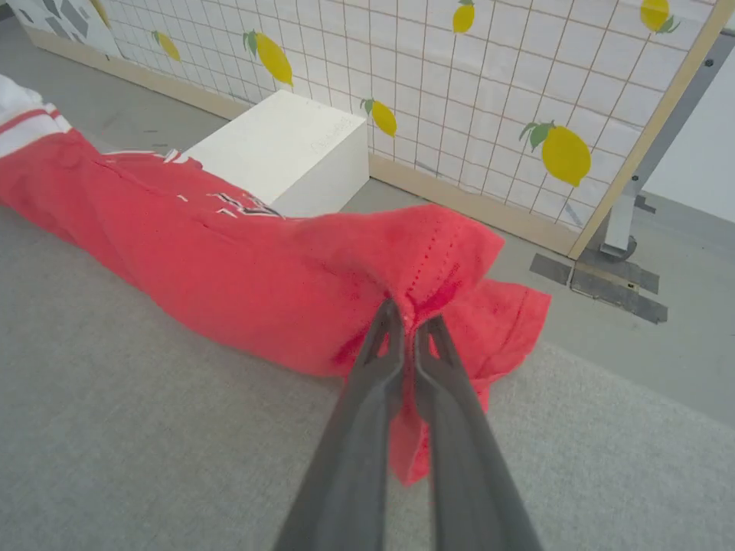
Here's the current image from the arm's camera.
Operator: Tell me which of the surface at column 685, row 167 and the surface at column 119, row 82 sits nearer to the lens. Answer in a sentence.
Robot: The surface at column 685, row 167 is closer to the camera.
Operator: Would you say the surface at column 649, row 272 or the surface at column 86, row 92 is farther from the camera? Answer in a sentence.
Robot: My answer is the surface at column 86, row 92.
Operator: What is the distance between the camera and the lemon-print panel at column 518, row 76? Tell me briefly.
Robot: 54.2 centimetres, roughly.
Operator: Next, the distance between the white box at column 289, row 154 and the surface at column 564, row 89. Tell me briefly.
Robot: roughly 46.3 centimetres
